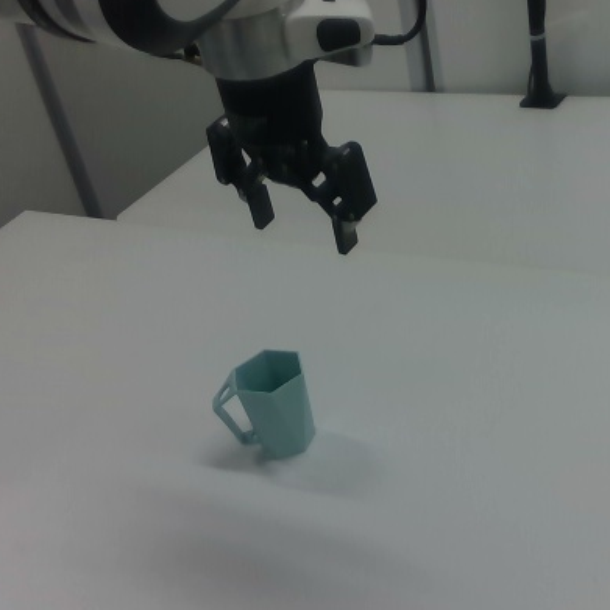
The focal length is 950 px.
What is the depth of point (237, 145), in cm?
80.6
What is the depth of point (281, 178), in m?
0.775
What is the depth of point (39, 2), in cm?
59.2
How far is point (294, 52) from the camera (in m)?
0.674
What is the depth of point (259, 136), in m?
0.717
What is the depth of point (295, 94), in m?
0.703
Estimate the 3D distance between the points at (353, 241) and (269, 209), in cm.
9.9
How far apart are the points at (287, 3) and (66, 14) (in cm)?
15.0
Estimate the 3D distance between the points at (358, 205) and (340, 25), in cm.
13.9
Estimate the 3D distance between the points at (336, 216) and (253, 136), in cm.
9.4
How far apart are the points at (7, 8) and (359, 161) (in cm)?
26.7
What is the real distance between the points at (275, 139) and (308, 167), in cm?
4.1
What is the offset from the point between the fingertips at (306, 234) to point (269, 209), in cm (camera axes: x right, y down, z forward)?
-3.5, -2.4, 1.7
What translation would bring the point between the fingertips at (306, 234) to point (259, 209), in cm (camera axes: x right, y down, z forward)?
-4.2, -2.2, 0.5
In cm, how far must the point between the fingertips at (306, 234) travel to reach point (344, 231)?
5.5
